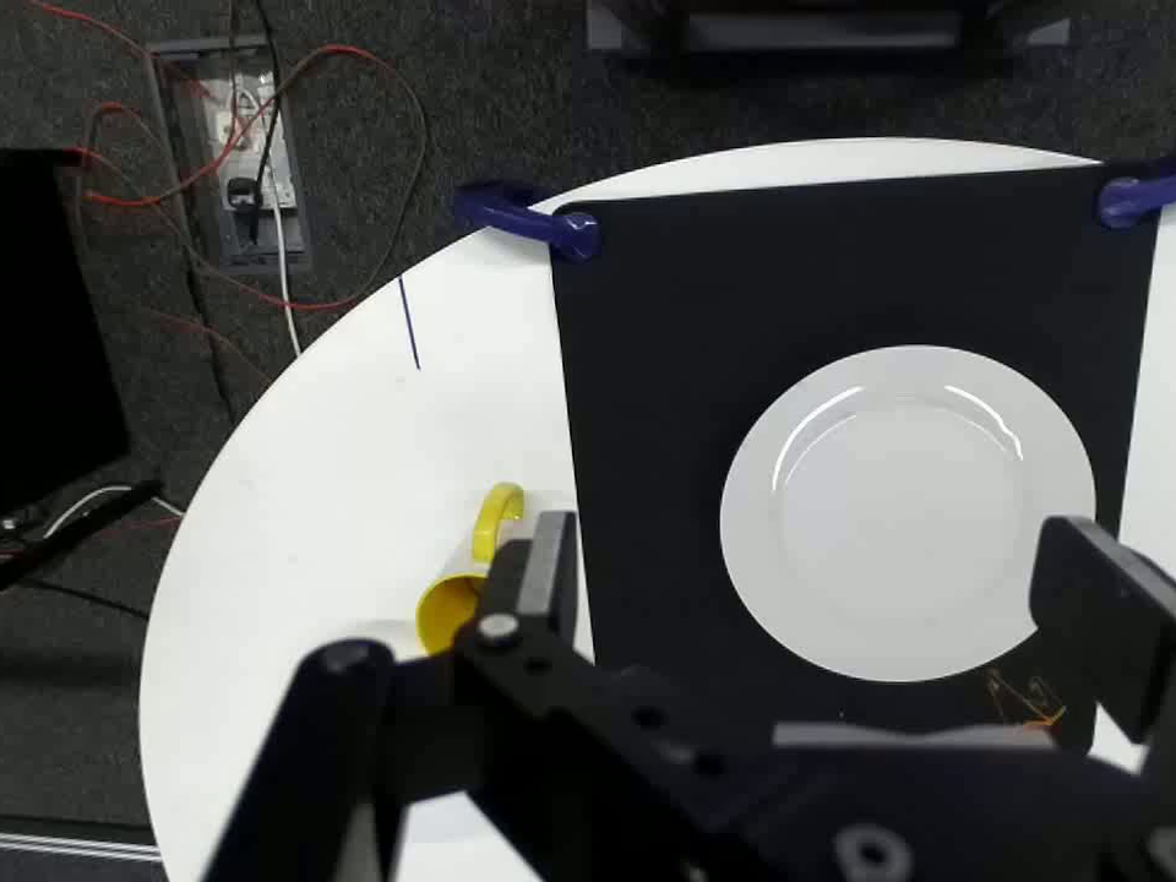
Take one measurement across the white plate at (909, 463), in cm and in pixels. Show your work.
Actual size ~ 24.0 cm
Opposite edges: (820, 664), (981, 357)
Apparent size = sqrt((981 - 820)**2 + (664 - 357)**2) = 347 px
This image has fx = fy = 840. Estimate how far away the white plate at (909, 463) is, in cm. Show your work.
Distance = focal length * actual size / apparent size = 840 * 24.0 / 347 = 58.1 cm
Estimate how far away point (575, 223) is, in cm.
53.4
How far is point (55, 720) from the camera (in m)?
1.753
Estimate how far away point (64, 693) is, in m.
1.724
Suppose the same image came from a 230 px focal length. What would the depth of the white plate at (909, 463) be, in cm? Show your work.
Distance = focal length * actual size / apparent size = 230 * 24.0 / 347 = 15.9 cm
